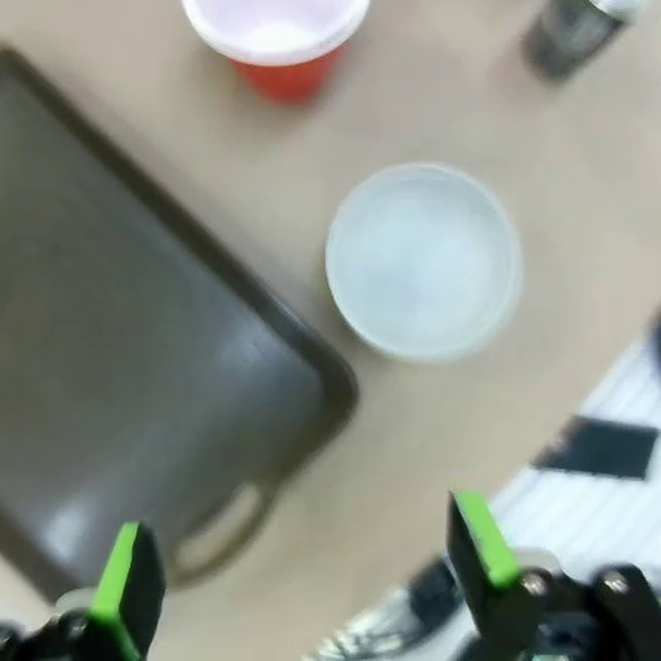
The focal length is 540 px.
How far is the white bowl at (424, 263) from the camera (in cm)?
37.2
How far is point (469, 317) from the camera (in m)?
0.362
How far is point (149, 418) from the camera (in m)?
0.347
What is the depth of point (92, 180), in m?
0.344
